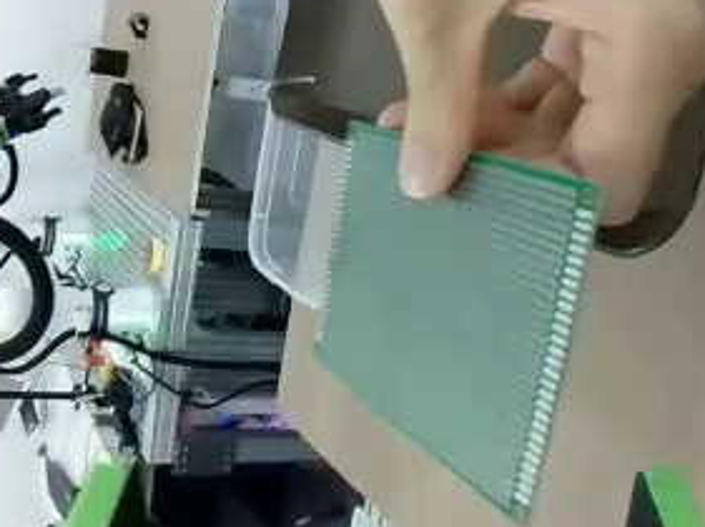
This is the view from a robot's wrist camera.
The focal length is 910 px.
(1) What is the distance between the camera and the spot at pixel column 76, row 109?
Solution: 292 centimeters
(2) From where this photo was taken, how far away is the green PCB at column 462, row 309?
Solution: 24 centimeters
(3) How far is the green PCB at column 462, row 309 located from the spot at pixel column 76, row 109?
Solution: 290 centimeters
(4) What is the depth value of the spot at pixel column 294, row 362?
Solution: 106 centimeters
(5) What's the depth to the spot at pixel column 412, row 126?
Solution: 23 centimeters
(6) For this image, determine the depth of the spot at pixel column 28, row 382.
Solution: 260 centimeters
